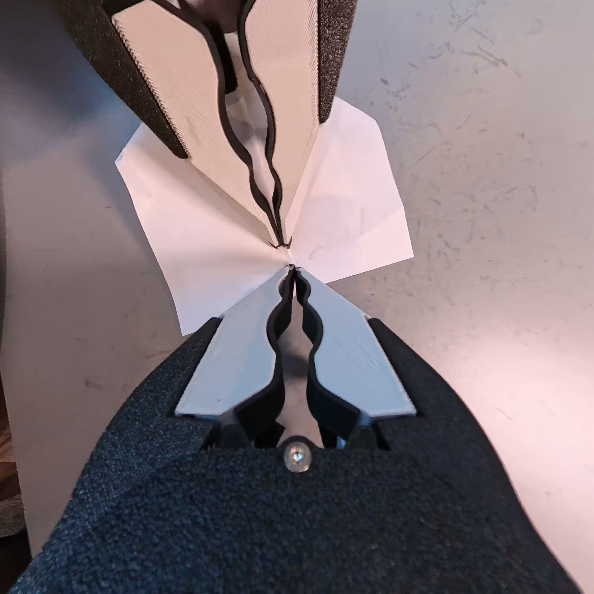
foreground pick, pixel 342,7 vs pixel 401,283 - Pixel 342,7.
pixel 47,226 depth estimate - 151 millimetres.
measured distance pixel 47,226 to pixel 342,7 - 188 millimetres.
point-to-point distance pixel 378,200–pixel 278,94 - 88 millimetres.
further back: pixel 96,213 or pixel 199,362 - Pixel 96,213.
